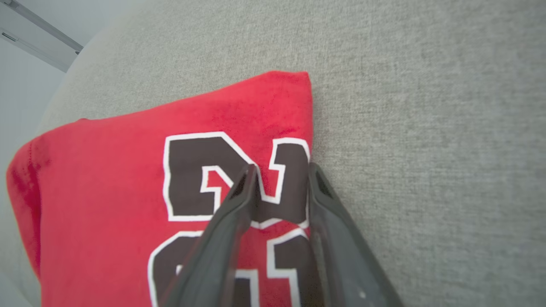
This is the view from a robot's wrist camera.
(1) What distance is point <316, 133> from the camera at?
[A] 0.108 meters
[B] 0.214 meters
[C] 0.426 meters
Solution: A
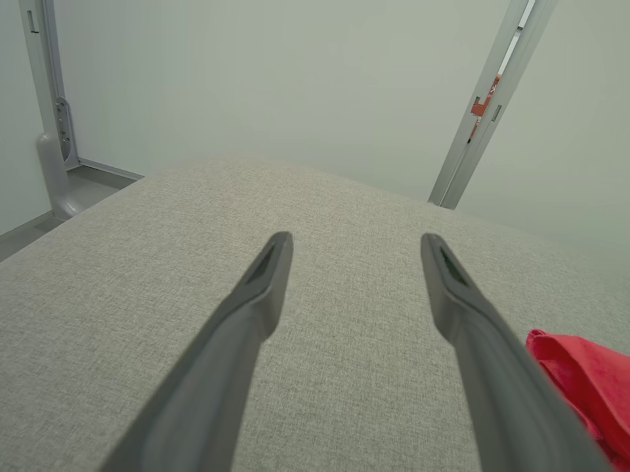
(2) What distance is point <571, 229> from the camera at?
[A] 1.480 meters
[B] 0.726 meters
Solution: B
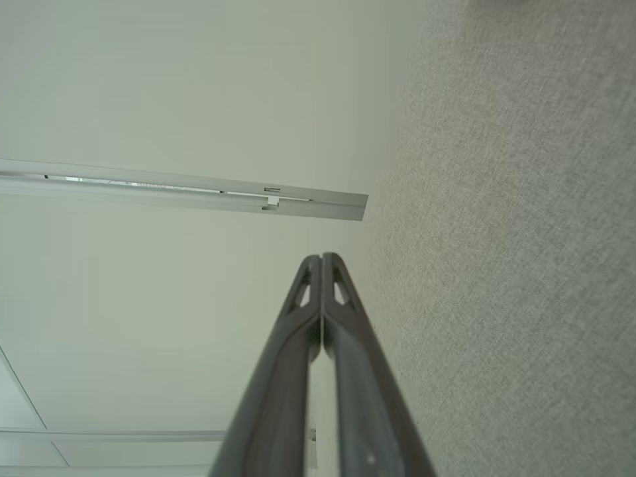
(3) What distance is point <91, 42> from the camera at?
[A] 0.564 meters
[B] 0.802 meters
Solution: A
